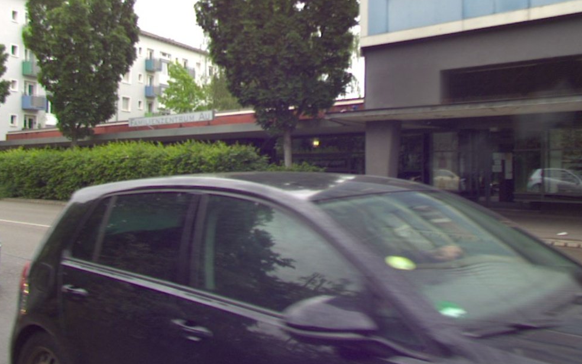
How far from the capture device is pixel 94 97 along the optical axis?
27301 mm

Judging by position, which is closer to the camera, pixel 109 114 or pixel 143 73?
pixel 109 114

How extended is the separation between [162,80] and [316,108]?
162 ft

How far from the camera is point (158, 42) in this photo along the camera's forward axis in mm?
63540

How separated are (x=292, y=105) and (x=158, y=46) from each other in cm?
4971

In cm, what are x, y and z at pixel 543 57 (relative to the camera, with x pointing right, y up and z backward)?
(560, 269, -1308)

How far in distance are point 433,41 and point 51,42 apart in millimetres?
19185

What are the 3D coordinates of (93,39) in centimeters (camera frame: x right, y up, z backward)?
(-916, 642, -2691)

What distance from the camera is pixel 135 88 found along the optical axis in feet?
199

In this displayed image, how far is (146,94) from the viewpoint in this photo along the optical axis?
202 feet

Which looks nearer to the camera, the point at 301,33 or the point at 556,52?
the point at 556,52

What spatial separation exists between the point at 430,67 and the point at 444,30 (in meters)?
0.96

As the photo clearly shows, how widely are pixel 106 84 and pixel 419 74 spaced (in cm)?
1866

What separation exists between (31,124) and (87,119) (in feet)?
83.4

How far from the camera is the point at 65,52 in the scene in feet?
85.5

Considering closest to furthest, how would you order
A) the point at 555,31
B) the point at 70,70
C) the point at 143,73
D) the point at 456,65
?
the point at 555,31, the point at 456,65, the point at 70,70, the point at 143,73

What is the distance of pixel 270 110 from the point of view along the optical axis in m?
18.8

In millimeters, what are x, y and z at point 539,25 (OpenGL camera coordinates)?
(5569, 3412, -13181)

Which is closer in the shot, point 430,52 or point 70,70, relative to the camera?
point 430,52

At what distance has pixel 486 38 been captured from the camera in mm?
13911

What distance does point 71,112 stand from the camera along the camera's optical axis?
27.1m

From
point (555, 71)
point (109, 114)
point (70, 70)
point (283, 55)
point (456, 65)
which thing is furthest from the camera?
point (109, 114)

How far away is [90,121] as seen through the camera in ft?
89.8
